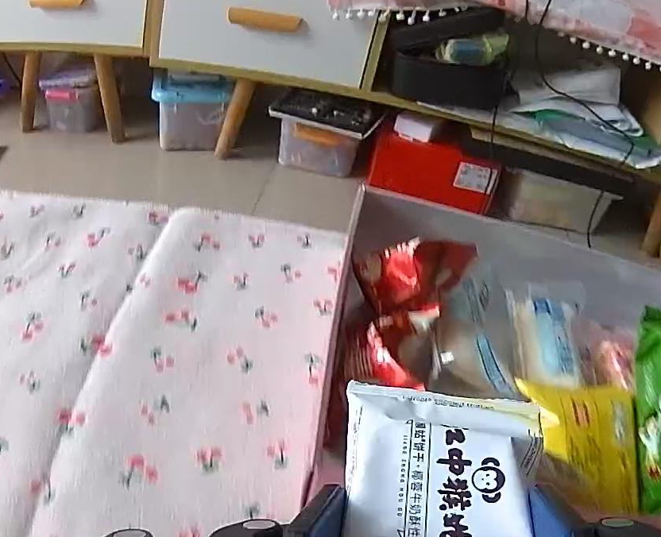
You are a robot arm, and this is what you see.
How far does the point at (32, 157) lie from the point of view of this shot? Roughly is fine.
=> 102 cm
In this picture, how far from the camera is the point at (403, 203)? Roughly is fine.
=> 34 cm
Where along the depth axis is the point at (359, 76), counting from the camera? Roughly is fine.
=> 95 cm
Which is further off, the point at (305, 384) or the point at (191, 491)?
=> the point at (305, 384)
Is the point at (39, 292) nearer the camera than the point at (25, 168), or is it the reverse?
=> the point at (39, 292)
